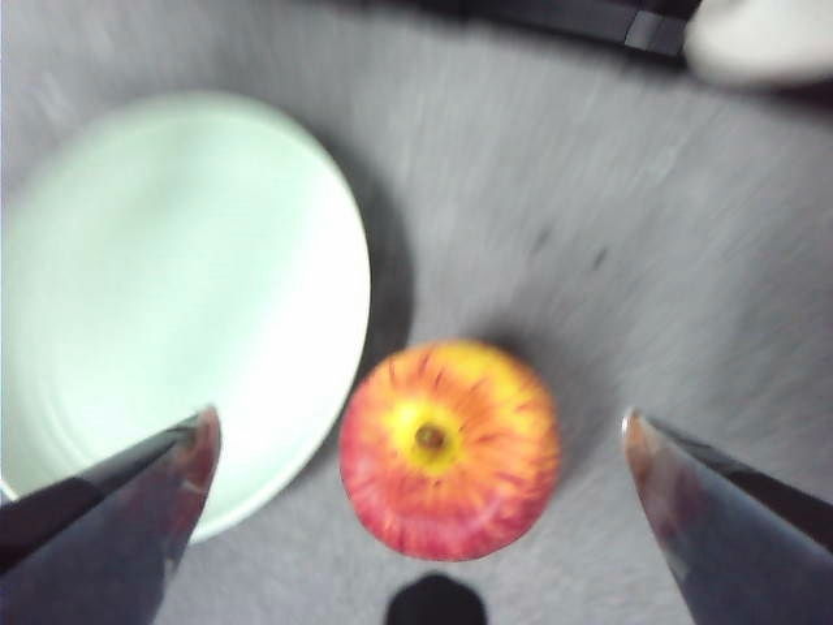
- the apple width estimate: 68mm
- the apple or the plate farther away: The plate
